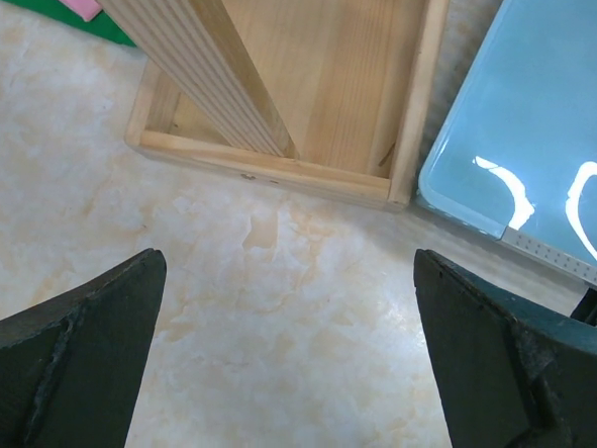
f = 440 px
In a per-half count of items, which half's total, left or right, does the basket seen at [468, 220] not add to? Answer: left
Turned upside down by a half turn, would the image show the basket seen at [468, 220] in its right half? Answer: no
